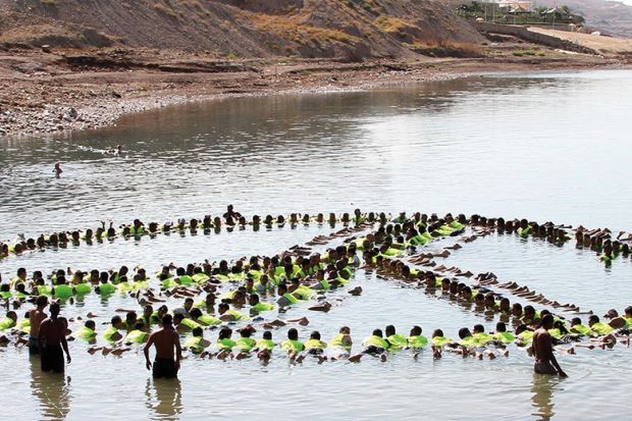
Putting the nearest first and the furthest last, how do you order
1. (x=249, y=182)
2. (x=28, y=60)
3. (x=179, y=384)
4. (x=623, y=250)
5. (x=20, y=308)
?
(x=179, y=384)
(x=20, y=308)
(x=623, y=250)
(x=249, y=182)
(x=28, y=60)

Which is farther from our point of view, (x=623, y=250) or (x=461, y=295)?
(x=623, y=250)

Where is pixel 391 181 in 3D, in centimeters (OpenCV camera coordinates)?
(329, -124, 4450)

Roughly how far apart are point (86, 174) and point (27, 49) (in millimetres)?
36000

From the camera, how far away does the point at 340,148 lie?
55.3m

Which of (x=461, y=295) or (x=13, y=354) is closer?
(x=13, y=354)

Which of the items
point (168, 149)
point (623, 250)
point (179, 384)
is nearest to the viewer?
point (179, 384)

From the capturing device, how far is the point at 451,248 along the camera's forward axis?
31203 mm

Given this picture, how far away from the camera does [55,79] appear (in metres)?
72.4

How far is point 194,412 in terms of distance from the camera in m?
18.5

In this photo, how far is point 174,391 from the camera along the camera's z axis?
19375 millimetres

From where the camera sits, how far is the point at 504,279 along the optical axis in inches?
1110

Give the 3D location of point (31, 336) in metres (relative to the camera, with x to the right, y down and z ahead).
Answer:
(-5.74, 2.55, 20.70)

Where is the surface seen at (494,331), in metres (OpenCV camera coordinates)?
(3.88, 2.63, 22.27)

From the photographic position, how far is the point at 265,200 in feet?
132

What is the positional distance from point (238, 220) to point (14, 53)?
47.0 metres

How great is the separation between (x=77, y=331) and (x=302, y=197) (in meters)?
19.0

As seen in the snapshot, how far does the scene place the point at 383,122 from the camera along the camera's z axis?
222 feet

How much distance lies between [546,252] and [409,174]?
15798 mm

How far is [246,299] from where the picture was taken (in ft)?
82.0

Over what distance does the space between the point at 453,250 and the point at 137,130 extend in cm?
3260

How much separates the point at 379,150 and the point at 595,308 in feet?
98.3

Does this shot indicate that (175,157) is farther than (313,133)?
No
